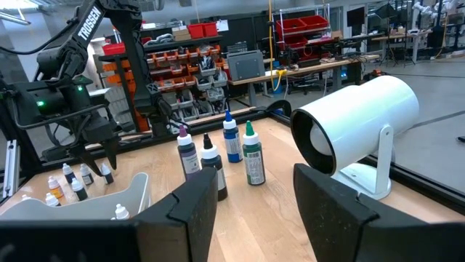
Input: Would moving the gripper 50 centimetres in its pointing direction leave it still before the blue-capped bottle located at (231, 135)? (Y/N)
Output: N
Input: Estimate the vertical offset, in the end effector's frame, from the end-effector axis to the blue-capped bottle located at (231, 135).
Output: down by 13.3 centimetres
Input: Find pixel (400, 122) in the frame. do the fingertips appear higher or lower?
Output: lower
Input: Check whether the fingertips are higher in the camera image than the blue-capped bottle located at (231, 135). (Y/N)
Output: N
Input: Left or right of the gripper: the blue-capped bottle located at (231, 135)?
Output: left
